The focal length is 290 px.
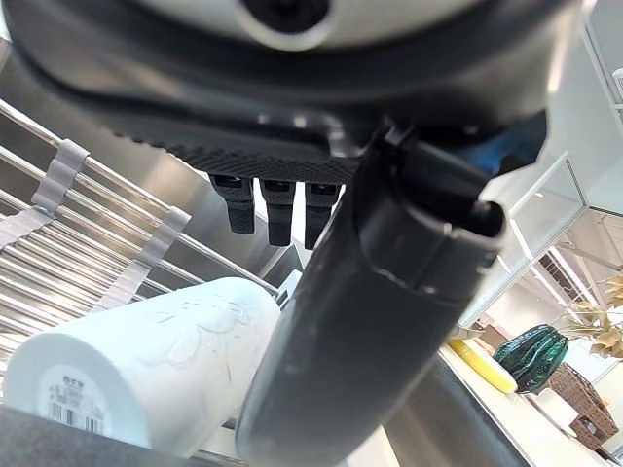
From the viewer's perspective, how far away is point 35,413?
0.096m

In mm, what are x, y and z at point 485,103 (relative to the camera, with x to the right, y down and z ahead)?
(26, -23, 48)

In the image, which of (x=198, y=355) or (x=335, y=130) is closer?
(x=335, y=130)

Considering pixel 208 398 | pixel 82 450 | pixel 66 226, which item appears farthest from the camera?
pixel 66 226

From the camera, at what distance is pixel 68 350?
0.302 feet

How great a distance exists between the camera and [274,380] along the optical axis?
7.5cm

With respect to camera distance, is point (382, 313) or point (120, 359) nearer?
point (382, 313)

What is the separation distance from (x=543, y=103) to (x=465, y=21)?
0.075 ft

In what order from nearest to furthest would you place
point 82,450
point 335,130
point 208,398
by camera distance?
point 335,130, point 82,450, point 208,398

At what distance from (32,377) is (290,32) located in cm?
12.8

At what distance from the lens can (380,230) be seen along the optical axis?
5.3cm

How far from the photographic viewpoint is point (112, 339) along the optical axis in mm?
97

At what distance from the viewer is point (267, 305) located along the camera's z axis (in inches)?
7.42

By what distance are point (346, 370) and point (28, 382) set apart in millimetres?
108

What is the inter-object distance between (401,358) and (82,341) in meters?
0.096

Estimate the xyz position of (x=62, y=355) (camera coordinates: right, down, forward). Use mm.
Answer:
(-83, 35, 93)

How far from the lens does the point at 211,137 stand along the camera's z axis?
56mm

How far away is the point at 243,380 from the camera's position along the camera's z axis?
14.3cm

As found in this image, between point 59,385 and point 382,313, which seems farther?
point 59,385

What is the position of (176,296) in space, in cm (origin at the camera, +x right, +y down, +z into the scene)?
(-7.4, 2.6, 14.8)

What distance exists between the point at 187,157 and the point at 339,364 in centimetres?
6.0

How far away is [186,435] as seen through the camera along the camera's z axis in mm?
105

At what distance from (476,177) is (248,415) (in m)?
0.084
